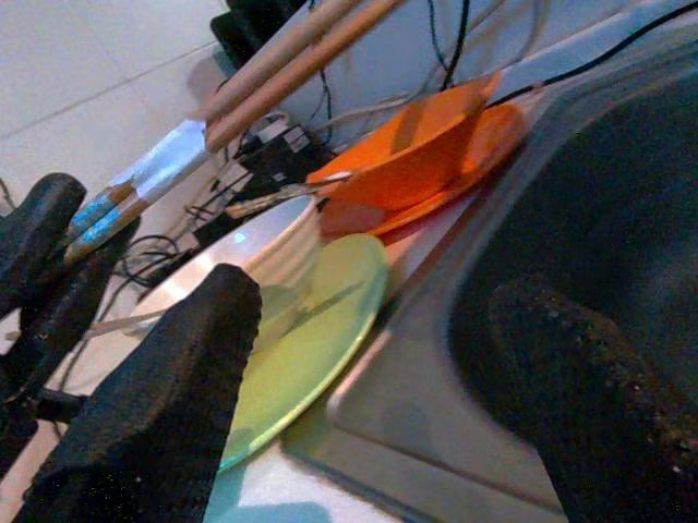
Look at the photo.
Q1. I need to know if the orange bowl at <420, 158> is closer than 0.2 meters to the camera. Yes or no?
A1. no

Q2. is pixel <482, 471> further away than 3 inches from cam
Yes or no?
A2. yes

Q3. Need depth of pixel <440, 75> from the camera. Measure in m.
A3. The camera is 0.511 meters from pixel <440, 75>.

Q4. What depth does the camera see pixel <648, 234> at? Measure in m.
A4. About 0.342 meters.

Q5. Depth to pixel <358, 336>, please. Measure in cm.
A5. Looks like 22.4 centimeters.

